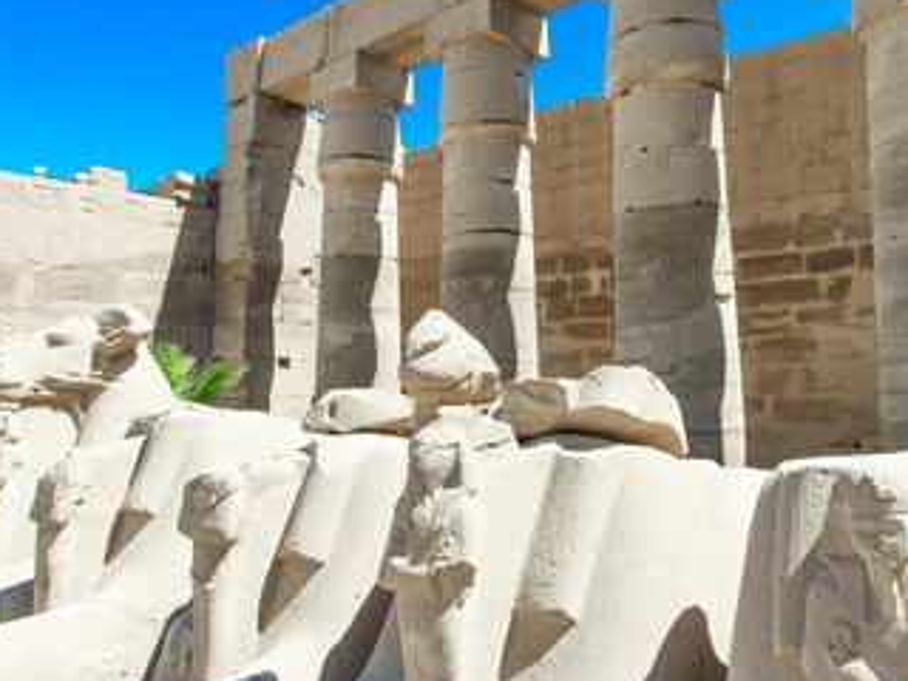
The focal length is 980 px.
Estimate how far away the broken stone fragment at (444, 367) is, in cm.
261.7
